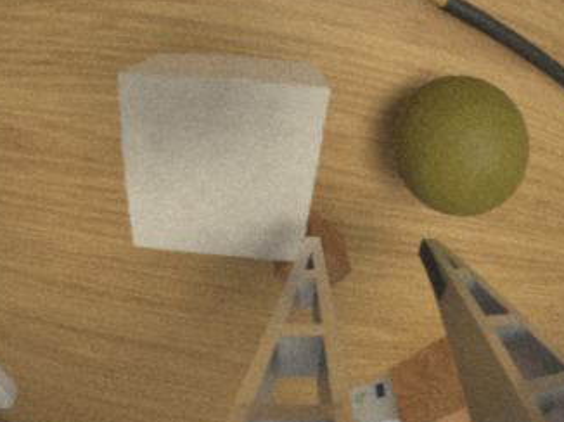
Q1. Distance of the ball seen at (461,146) from the lens?
A1. 11.1 centimeters

Q2. Distance of the pen seen at (507,38) from the lens?
A2. 12.9 centimeters

Q3. Distance of the block seen at (431,396) from the lens?
A3. 21.6 centimeters

Q4. Distance of the box seen at (222,153) from the lens?
A4. 12.0 centimeters

